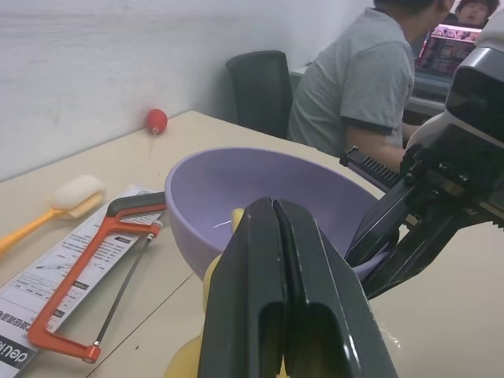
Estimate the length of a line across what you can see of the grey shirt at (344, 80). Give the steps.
Actual size ~ 29.0 cm
Edges: (305, 73), (410, 93)
Size in pixels = sqrt((410 - 305)**2 + (93 - 73)**2) = 107 px
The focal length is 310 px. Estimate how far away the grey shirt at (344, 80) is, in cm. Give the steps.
Depth = focal length * actual size / size in pixels = 310 * 29.0 / 107 = 84.0 cm
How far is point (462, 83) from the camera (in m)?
0.14
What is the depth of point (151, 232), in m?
0.40
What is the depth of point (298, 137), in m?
0.95
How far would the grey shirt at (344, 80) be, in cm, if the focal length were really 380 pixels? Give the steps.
Depth = focal length * actual size / size in pixels = 380 * 29.0 / 107 = 103.0 cm
